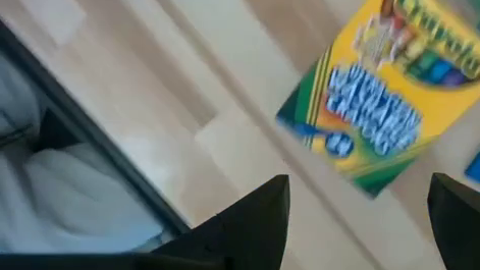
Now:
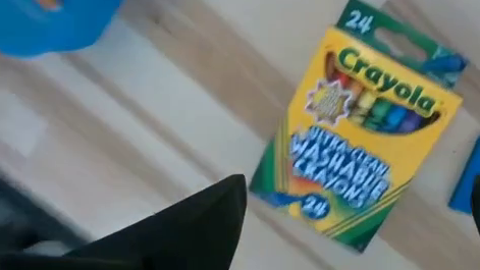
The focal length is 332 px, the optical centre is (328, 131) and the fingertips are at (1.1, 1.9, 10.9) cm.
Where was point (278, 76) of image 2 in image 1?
[326, 11]
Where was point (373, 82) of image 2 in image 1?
[426, 31]
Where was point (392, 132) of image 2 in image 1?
[432, 86]
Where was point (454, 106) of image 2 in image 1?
out of view
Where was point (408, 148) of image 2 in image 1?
[443, 105]
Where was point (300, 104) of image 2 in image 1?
[348, 38]
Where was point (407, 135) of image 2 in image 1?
[445, 91]
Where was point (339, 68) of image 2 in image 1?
[396, 10]
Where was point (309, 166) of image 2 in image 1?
[342, 104]
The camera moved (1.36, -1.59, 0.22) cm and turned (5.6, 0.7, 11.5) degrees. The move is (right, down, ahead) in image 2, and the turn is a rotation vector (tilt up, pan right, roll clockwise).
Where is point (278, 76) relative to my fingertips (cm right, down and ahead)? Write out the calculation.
Same point in image 1: (326, 11)
Lens distortion: small
Corrected for the turn = (326, 11) rotated by (-5.6, -0.7, -11.5) degrees = (302, 49)
Parallax in y = 49 − 76 = -27 px
Pixels from centre = 49 − 131 = -82 px
Depth = (focal length × move down − pixels from centre × move ahead) ÷ parallax = (332 × (-1.59) − (-82) × 0.22) ÷ (-27) = (-527.88 − (-18.04)) ÷ (-27) = -509.84 ÷ (-27) = 18.9 cm
Right of the camera = (x − centre x) × depth ÷ focal length = (278 − 328) × 18.9 ÷ 332 = -2.8 cm
Down from the camera = (y − centre y) × depth ÷ focal length = (76 − 131) × 18.9 ÷ 332 = -3.1 cm
From the fingertips = (right, down, depth) − fingertips = (-2.8, -3.1, 18.9) − (1.1, 1.9, 10.9) = (-3.9, -5.0, 8.0) cm
If I closed now, would that point be between the fingertips? no
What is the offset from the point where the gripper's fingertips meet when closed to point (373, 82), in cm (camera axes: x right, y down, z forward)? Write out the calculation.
Same point in image 1: (426, 31)
Lens distortion: small
Corrected for the turn = (426, 31) rotated by (-5.6, -0.7, -11.5) degrees = (401, 49)
Parallax in y = 49 − 82 = -33 px
Pixels from centre = 49 − 131 = -82 px
Depth = (focal length × move down − pixels from centre × move ahead) ÷ parallax = (332 × (-1.59) − (-82) × 0.22) ÷ (-33) = (-527.88 − (-18.04)) ÷ (-33) = -509.84 ÷ (-33) = 15.4 cm
Right of the camera = (x − centre x) × depth ÷ focal length = (373 − 328) × 15.4 ÷ 332 = 2.1 cm
Down from the camera = (y − centre y) × depth ÷ focal length = (82 − 131) × 15.4 ÷ 332 = -2.3 cm
From the fingertips = (right, down, depth) − fingertips = (2.1, -2.3, 15.4) − (1.1, 1.9, 10.9) = (1.0, -4.2, 4.5) cm
If I closed now, would that point be between the fingertips? no
